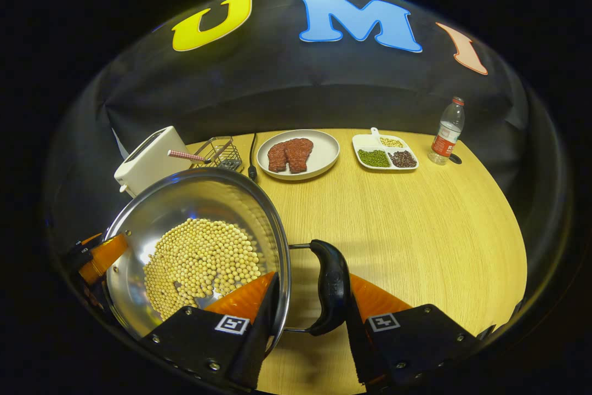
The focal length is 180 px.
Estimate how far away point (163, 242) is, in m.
0.190
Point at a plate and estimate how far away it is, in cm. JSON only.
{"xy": [322, 159], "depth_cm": 41.4}
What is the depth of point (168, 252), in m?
0.181
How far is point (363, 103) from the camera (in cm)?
42.6
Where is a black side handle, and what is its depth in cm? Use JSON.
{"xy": [334, 277], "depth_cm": 10.3}
